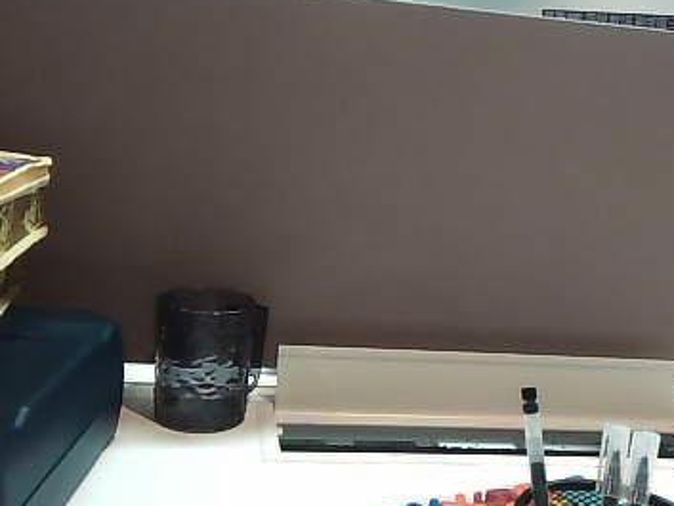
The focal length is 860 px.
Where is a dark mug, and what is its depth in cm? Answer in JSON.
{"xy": [210, 329], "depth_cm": 66.3}
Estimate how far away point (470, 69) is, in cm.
72.5
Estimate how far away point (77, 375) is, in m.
0.546
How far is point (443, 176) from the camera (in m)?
0.746
